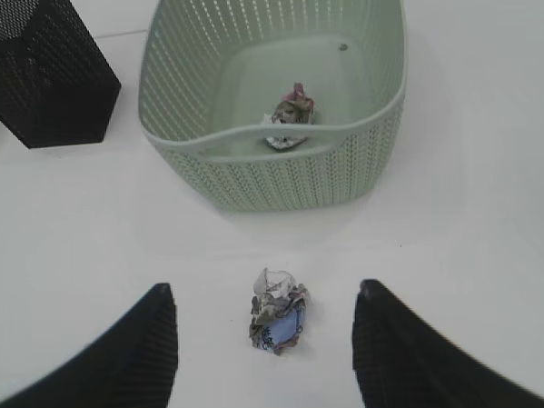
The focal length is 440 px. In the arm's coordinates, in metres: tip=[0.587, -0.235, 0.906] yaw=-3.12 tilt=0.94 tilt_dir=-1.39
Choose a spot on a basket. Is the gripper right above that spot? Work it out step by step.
Basket: at (222, 59)
Going straight down, the gripper lands at: (312, 366)
Error right in the image ≈ -0.062 m
Error up in the image ≈ 0.257 m
Image right, in the arm's axes = (cos(yaw), sin(yaw)) = (cos(-3.12), sin(-3.12)) = (-1.000, -0.022)
Image up, in the arm's axes = (-sin(yaw), cos(yaw)) = (0.022, -1.000)
Move = error right × image right + error up × image up = -0.062 × (-1.000, -0.022) + 0.257 × (0.022, -1.000) = (0.068, -0.256) m
Target = tip + move = (0.587, -0.235) + (0.068, -0.256) = (0.655, -0.491) m
Length of the move = √(0.068² + (-0.256)²) = 0.265 m
Lined up (within 0.02 m)? 0.265 ≥ 0.02, so no
